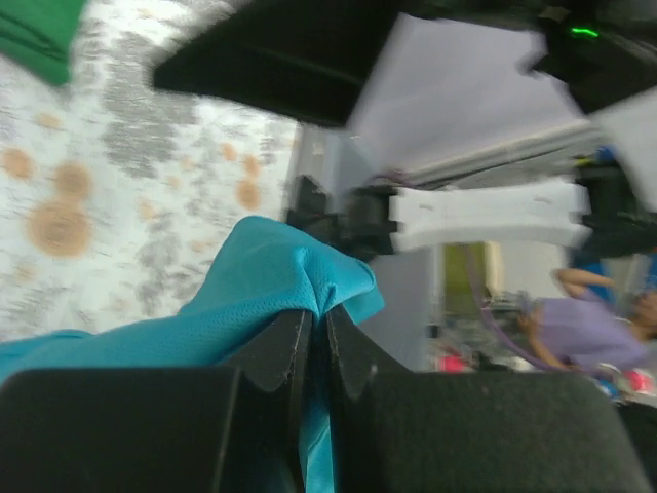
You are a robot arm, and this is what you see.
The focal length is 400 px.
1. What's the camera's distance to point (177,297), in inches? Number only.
14.8
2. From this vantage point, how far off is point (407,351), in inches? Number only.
29.4
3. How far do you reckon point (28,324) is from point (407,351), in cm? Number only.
61.1
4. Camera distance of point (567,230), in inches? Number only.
15.8
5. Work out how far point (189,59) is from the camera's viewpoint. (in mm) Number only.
132
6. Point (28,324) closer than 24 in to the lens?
Yes.
